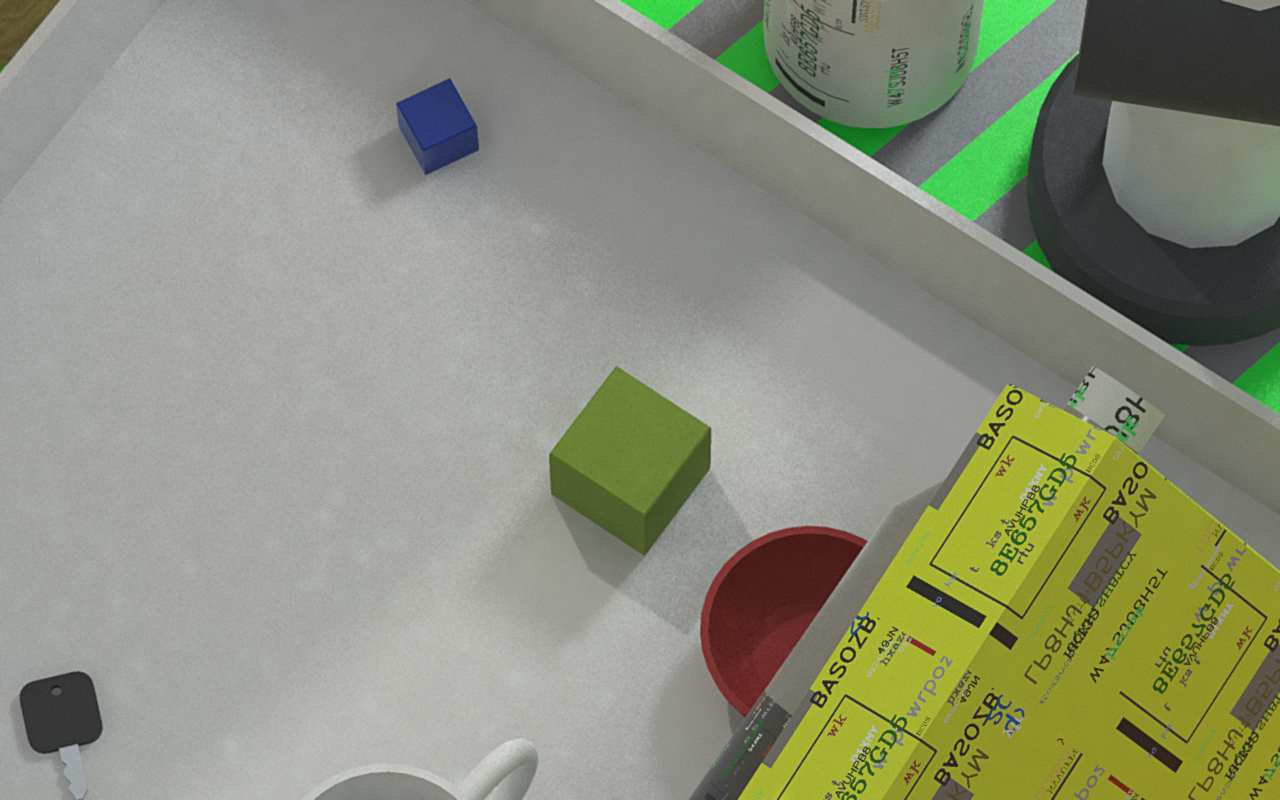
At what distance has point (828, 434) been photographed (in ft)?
6.126

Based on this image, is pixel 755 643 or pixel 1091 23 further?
pixel 755 643

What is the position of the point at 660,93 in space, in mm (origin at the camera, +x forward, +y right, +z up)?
(1889, 8, 115)

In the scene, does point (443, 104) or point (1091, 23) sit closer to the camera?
point (1091, 23)

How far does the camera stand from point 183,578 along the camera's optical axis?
1.847 m

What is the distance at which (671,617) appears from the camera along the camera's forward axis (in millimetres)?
1841

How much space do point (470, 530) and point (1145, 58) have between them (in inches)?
12.70

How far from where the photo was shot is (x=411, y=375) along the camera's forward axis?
6.157ft

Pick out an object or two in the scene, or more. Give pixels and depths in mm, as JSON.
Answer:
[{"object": "cube", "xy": [630, 460], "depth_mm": 1818}]

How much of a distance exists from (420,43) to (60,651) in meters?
0.278

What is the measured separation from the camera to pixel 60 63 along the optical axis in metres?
1.876

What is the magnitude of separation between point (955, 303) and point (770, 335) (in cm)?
7.0

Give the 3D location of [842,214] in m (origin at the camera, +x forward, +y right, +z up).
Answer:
(1.876, 0.076, 0.069)

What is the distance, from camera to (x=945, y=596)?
160.5cm

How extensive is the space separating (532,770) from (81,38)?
335 millimetres

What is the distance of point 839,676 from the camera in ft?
5.308

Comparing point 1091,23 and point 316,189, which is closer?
point 1091,23

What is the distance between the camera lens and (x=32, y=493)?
6.102 ft
